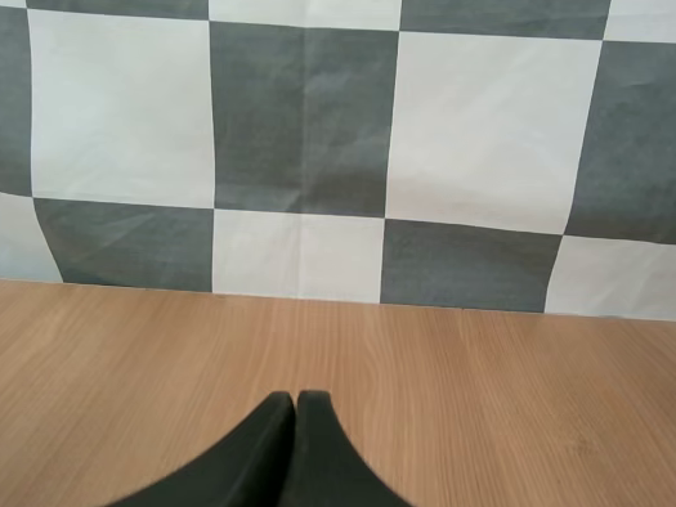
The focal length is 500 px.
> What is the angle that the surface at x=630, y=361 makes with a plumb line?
About 90°.
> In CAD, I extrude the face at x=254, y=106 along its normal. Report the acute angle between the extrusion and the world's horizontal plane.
About 7°.
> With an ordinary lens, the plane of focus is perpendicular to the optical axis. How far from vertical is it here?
About 25°.
